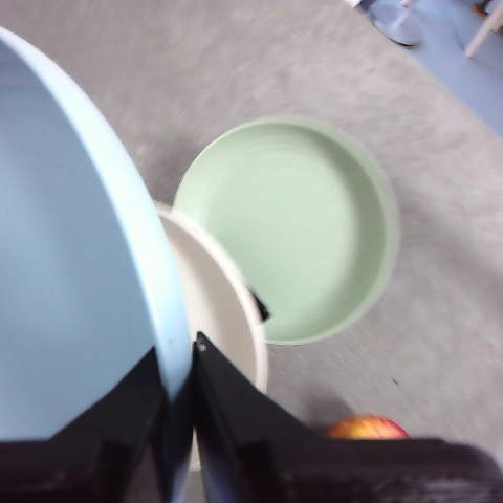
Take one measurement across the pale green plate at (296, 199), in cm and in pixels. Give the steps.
Actual span ≈ 18.6 cm
Edges: (236, 128), (364, 312)
Span in the image = sqrt((364 - 236)^2 + (312 - 128)^2) = 224 px
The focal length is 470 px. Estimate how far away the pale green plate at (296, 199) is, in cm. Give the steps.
Distance from the camera = focal length * actual span / span in the image = 470 * 18.6 / 224 = 39.0 cm
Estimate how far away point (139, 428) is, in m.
0.082
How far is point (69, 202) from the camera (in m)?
0.155
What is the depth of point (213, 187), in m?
0.439
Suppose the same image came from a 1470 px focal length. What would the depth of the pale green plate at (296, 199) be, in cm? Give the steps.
Distance from the camera = focal length * actual span / span in the image = 1470 * 18.6 / 224 = 122.1 cm
